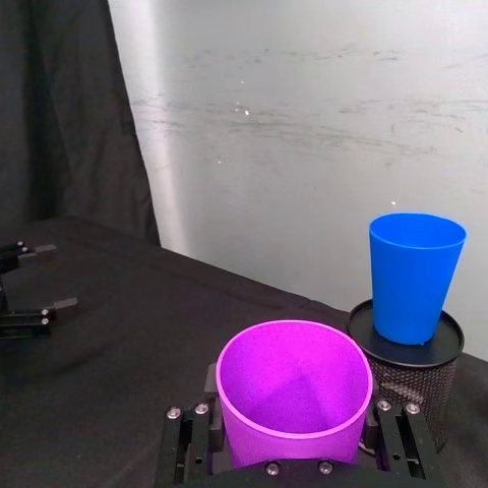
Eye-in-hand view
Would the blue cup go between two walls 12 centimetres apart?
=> Yes.
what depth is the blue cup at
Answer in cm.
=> 24.6
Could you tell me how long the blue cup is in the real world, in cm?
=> 9.5
